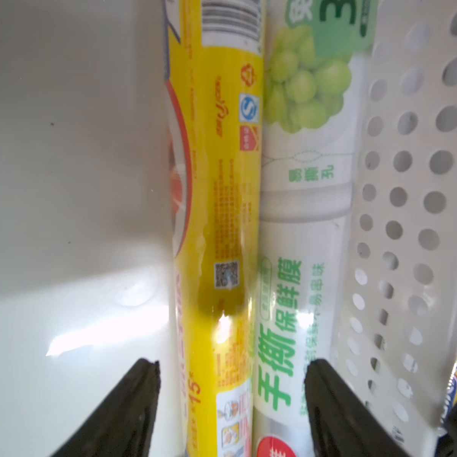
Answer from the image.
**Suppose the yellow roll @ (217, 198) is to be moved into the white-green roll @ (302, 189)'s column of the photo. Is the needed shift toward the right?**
yes

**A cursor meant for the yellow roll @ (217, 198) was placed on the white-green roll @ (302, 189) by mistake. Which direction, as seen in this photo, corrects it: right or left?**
left

